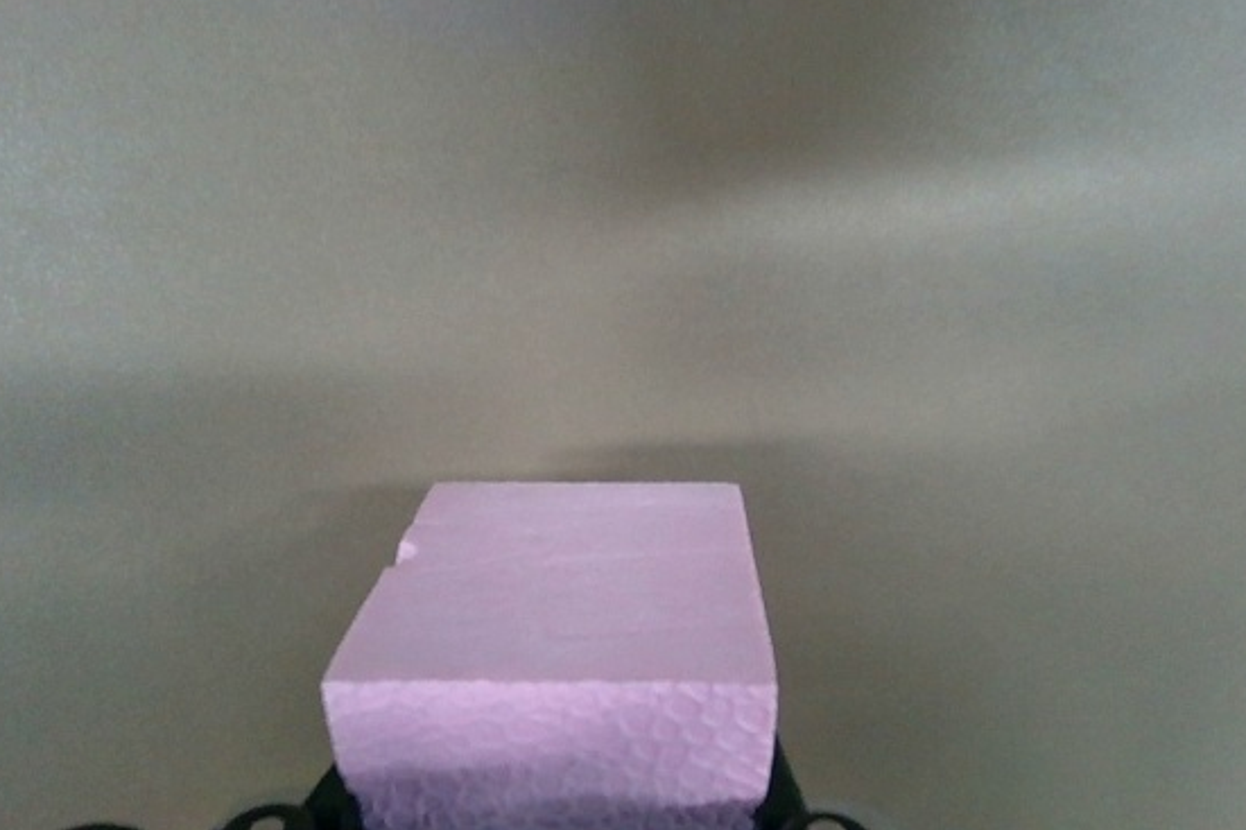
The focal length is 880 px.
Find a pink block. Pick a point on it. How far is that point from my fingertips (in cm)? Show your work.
Where the fingertips would meet: pixel (571, 775), depth ≈ 16.4 cm
Pink block: pixel (552, 684), depth ≈ 11.9 cm
Forward = object depth - fingertip depth = 11.9 - 16.4 = -4.5 cm
Right of the fingertips ≈ 0.0 cm
Down from the fingertips ≈ -3.0 cm
Straight-line distance = √(forward² + right² + down²) = √((-4.5)² + 0.0² + (-3.0)²) = 5.4 cm
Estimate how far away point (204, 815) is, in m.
0.228
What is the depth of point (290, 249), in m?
0.200
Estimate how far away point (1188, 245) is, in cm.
23.8
